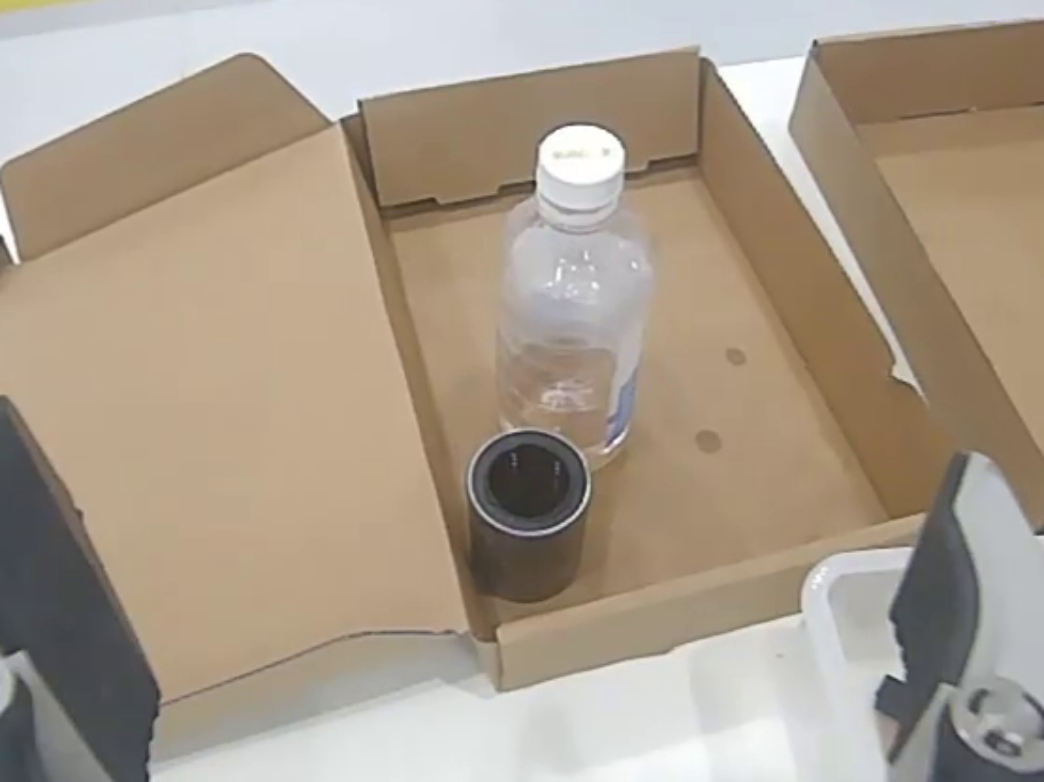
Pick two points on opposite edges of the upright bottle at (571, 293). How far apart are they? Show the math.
Physical size ≈ 5.9 cm
Edge pixels: (501, 287), (651, 301)
Size in pixels = √((651 - 501)² + (301 - 287)²) = 151 px
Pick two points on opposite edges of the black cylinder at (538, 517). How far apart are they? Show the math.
Physical size ≈ 4.7 cm
Edge pixels: (469, 517), (587, 517)
Size in pixels = 587 - 469 = 118 px
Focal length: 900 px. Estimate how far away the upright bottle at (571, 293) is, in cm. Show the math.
Depth = focal length · physical size / size in pixels = 900 · 5.9 / 151 = 35.2 cm
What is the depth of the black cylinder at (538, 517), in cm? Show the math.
Depth = focal length · physical size / size in pixels = 900 · 4.7 / 118 = 35.8 cm
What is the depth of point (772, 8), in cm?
207.6
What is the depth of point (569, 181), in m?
0.30
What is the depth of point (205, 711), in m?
0.32
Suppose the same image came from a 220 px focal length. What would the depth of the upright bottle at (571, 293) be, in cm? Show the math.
Depth = focal length · physical size / size in pixels = 220 · 5.9 / 151 = 8.6 cm
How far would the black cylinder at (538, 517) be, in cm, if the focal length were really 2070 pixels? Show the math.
Depth = focal length · physical size / size in pixels = 2070 · 4.7 / 118 = 82.4 cm
